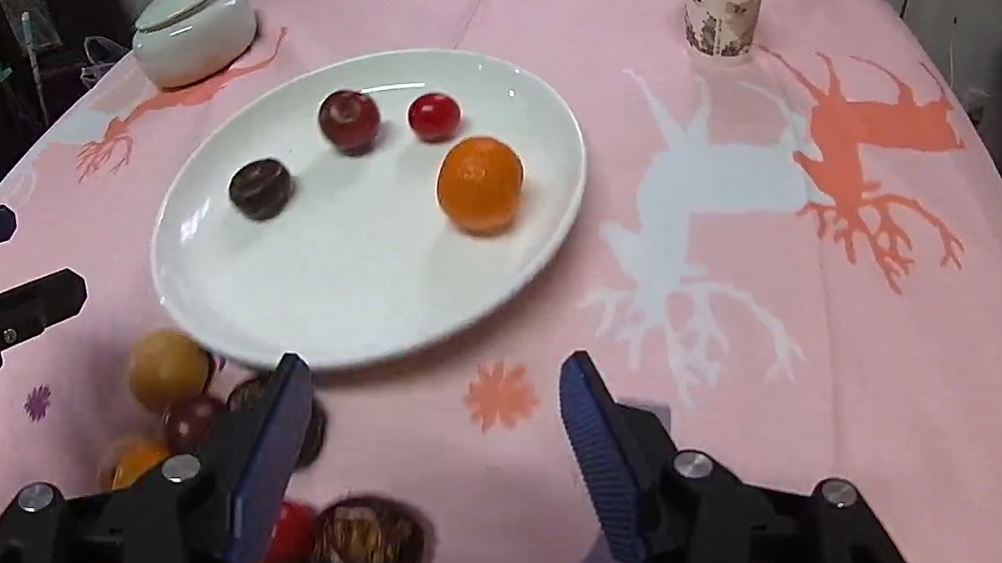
Question: Seen through the front of a slide of this image, which side holds the red tomato at [290, 547], right or left?
Answer: left

Question: Which way do you tap the red tomato at [290, 547], right or left in this view, to open the gap between it and the orange at [480, 171]?
Answer: left

Question: Suppose a person claims the red tomato at [290, 547] is farther from the lens than the orange at [480, 171]. Is that person wrong or right?
Answer: wrong

